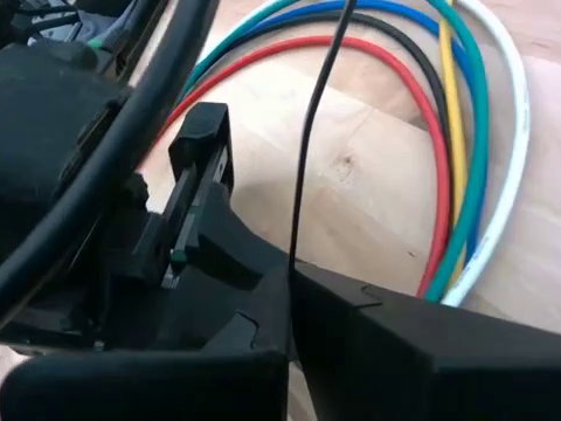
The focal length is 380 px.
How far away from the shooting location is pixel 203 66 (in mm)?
283

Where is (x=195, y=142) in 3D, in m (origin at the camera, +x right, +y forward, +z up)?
(-0.037, 0.163, 0.030)

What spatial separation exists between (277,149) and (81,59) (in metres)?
0.13

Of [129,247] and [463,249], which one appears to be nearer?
[129,247]

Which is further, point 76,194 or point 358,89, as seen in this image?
point 358,89

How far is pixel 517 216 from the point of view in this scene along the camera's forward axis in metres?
0.14

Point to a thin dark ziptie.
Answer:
[311, 115]

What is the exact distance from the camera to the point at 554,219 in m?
0.14

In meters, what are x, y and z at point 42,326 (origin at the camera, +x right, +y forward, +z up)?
(-0.076, 0.115, -0.037)

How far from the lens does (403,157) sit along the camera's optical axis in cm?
17.5

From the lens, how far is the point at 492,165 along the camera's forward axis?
15.4 centimetres

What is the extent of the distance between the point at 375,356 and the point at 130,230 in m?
0.09

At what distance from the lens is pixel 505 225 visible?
145 mm

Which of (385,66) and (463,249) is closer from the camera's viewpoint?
(463,249)

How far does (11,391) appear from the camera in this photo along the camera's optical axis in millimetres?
35

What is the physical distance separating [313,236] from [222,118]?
0.07 m

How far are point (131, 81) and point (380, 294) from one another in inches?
13.40

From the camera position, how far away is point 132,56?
0.35 m
